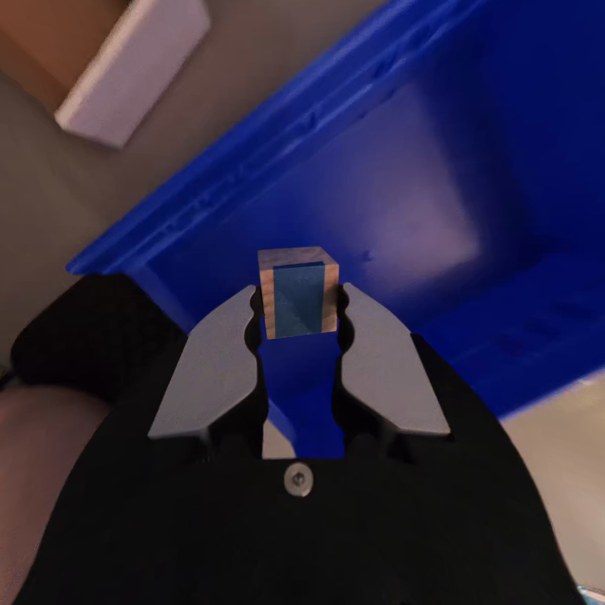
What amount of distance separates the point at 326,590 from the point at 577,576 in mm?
757

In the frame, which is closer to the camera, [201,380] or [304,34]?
[201,380]

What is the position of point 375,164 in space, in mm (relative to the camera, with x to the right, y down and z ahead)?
(56, -108, 197)

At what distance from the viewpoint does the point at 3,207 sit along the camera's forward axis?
200 millimetres

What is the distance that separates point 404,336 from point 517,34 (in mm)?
201

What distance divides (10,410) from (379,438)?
312 millimetres

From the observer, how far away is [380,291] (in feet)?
0.767

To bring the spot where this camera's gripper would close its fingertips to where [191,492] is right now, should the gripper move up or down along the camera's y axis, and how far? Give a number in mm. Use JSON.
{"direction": "down", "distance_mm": 43}

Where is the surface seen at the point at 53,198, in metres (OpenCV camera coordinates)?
(-0.195, -0.081, 0.199)

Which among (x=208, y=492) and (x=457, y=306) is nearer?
(x=208, y=492)

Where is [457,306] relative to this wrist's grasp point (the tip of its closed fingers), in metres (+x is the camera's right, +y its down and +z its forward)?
(0.149, 0.010, 0.097)

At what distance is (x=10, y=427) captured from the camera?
0.206 metres

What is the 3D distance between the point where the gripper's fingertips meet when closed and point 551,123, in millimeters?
194

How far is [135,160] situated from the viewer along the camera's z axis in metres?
0.192

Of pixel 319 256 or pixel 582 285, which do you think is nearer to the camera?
pixel 319 256

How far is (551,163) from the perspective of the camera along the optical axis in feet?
0.580

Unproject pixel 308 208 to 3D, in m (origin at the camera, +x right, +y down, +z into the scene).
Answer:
(0.005, -0.077, 0.206)

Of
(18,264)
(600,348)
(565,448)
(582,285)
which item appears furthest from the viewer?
(565,448)

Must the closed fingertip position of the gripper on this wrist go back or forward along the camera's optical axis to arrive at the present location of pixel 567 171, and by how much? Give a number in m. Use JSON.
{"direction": "forward", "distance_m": 0.026}

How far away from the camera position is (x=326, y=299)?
0.131 meters

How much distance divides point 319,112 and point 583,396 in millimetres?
405

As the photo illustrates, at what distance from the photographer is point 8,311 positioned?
23.0 cm

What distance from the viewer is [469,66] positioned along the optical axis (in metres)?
0.179

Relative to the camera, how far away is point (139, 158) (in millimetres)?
192

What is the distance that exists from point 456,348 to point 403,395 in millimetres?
172

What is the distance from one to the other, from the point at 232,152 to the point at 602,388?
1.440 ft

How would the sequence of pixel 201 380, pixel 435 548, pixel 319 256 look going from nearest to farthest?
1. pixel 435 548
2. pixel 201 380
3. pixel 319 256
